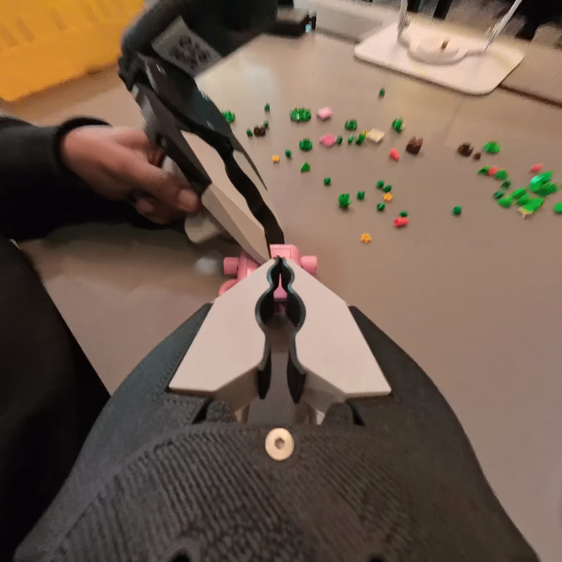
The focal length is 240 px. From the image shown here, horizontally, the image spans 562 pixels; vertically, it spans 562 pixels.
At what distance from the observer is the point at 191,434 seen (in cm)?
5.1

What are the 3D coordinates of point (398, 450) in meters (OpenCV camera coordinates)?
(0.024, 0.035, 0.049)

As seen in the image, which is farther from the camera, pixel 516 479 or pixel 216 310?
pixel 516 479

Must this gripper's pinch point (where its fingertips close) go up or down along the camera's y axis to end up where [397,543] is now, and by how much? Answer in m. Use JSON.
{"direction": "down", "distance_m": 0.057}

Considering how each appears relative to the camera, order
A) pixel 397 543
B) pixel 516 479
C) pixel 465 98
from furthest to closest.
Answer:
pixel 465 98
pixel 516 479
pixel 397 543

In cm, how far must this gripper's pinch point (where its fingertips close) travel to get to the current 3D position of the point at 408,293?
11.9

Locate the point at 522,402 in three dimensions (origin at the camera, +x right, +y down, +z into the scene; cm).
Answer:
(16.1, 8.1, 15.8)

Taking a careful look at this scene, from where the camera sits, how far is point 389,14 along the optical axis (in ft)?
1.56

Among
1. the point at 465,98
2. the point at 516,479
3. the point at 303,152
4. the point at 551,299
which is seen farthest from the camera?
the point at 465,98

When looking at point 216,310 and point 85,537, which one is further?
point 216,310

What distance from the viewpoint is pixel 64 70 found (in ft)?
1.26

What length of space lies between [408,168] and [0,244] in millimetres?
419

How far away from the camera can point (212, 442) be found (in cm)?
5.0

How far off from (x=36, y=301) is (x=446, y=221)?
37.7cm

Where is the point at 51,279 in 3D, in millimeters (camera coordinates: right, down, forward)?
(-211, -1, 216)

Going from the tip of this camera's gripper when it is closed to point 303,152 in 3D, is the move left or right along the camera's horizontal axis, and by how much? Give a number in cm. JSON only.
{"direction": "right", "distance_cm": 2.7}

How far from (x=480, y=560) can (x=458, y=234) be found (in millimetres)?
247

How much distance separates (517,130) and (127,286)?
47.7 cm

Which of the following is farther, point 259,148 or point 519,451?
point 259,148

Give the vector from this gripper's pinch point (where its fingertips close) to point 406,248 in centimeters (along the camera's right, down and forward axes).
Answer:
(11.6, -1.5, 6.5)

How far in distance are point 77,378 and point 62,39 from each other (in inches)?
20.06

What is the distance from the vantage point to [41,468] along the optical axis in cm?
14.0

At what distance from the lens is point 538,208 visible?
0.764ft

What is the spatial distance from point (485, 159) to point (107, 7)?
58.6 centimetres

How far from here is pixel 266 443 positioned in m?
0.05

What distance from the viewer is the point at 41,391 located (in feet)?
0.51

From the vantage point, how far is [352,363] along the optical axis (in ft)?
0.24
